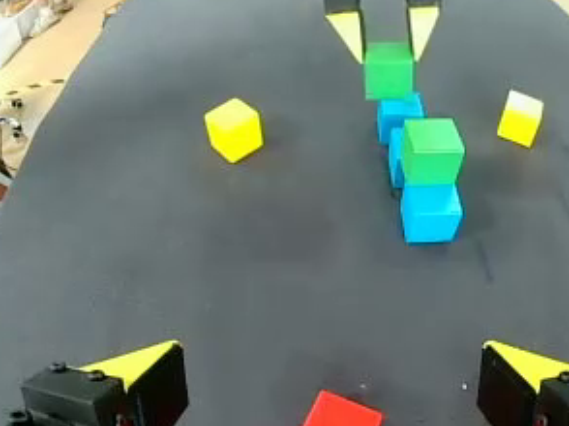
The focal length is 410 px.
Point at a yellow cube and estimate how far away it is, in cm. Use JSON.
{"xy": [233, 126], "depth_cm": 27.7}
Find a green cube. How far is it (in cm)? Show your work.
Location: (432, 140)
Endpoints: (433, 119), (433, 184)
Span in pixels = 184 - 119 = 65 px
Physical span ≈ 3.9 cm
Distance from the camera = focal length * physical span / span in pixels = 410 * 3.9 / 65 = 24.6 cm
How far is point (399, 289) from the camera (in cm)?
23.4
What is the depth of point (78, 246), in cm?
24.5
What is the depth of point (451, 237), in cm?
24.9
